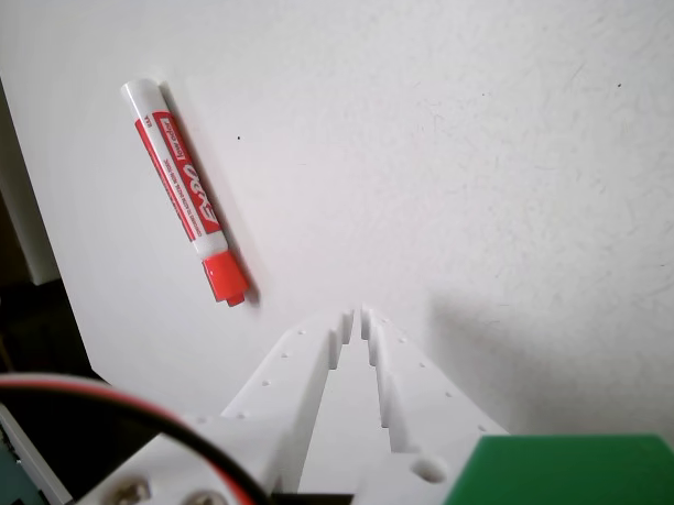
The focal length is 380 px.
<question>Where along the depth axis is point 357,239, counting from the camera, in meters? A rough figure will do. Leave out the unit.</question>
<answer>0.15</answer>
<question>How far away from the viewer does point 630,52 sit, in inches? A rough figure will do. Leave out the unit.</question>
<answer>3</answer>
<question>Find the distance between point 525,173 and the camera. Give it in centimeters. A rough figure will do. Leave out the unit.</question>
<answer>11</answer>
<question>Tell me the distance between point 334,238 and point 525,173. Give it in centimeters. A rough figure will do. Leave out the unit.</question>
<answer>8</answer>
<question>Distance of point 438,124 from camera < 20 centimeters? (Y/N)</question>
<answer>Y</answer>
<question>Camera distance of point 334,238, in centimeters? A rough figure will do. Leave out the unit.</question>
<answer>16</answer>
